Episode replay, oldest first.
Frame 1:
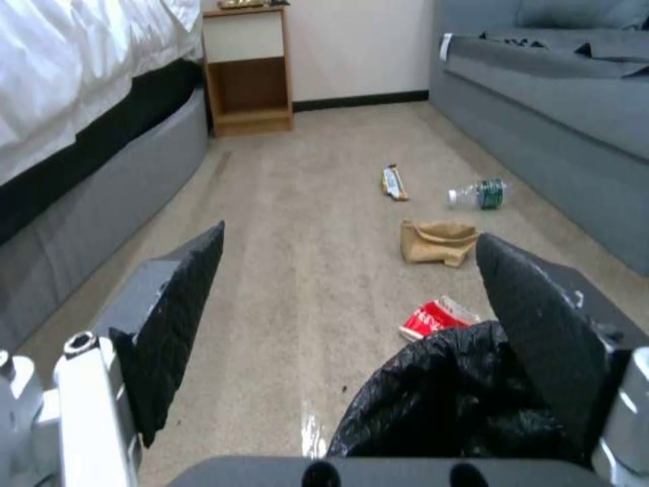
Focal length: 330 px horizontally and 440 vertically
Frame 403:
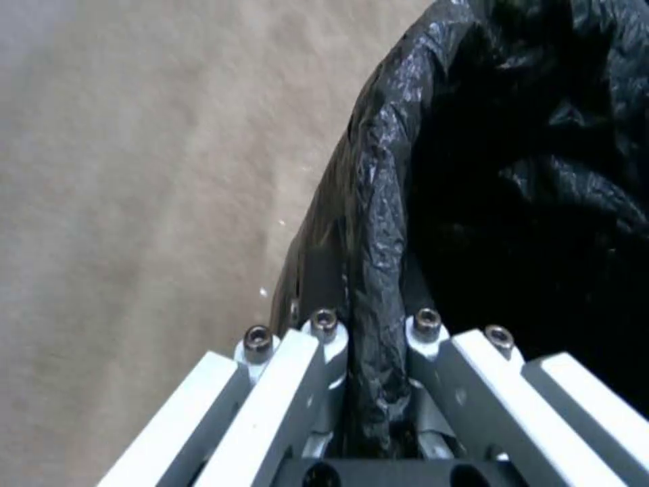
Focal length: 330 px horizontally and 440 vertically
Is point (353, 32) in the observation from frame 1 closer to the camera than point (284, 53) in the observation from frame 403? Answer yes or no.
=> no
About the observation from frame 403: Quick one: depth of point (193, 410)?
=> approximately 6.9 cm
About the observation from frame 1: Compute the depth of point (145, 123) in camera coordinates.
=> approximately 105.3 cm
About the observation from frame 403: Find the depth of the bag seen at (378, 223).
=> approximately 9.8 cm
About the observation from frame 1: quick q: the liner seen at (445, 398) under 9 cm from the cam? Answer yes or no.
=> no
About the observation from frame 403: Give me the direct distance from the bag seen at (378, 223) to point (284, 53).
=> approximately 61.1 cm
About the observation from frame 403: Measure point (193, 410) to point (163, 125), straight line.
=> approximately 46.1 cm
